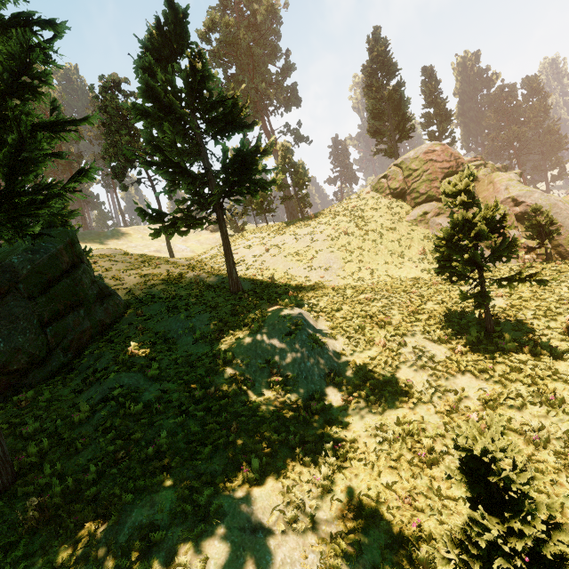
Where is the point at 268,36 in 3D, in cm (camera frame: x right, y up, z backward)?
(-239, 3614, -4138)

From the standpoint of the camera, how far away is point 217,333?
1279cm

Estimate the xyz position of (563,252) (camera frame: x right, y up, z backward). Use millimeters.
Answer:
(20053, 2335, -20469)

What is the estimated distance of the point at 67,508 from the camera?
6223mm

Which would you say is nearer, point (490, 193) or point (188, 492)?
point (188, 492)

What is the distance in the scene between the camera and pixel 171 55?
16.5m

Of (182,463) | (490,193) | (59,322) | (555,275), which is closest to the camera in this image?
(182,463)

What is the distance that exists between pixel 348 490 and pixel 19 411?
10.8 m

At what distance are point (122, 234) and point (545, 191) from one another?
319 feet

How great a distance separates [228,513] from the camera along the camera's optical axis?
19.1ft

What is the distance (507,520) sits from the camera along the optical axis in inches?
157

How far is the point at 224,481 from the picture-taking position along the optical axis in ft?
21.5

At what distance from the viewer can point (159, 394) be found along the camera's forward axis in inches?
386

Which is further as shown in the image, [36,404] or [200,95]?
[200,95]

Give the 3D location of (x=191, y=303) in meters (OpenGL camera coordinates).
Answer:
(-5.45, -1.12, -16.70)

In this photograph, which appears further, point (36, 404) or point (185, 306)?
point (185, 306)

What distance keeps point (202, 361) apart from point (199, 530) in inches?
249

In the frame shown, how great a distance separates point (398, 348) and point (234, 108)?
15.8 meters

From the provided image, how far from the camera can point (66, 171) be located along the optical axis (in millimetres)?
64625

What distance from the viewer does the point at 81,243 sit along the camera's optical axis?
48562 mm

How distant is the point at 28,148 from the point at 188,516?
28.0ft

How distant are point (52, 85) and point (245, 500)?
35.4 ft

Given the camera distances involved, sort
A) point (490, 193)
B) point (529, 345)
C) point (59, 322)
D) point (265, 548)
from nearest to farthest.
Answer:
point (265, 548), point (529, 345), point (59, 322), point (490, 193)
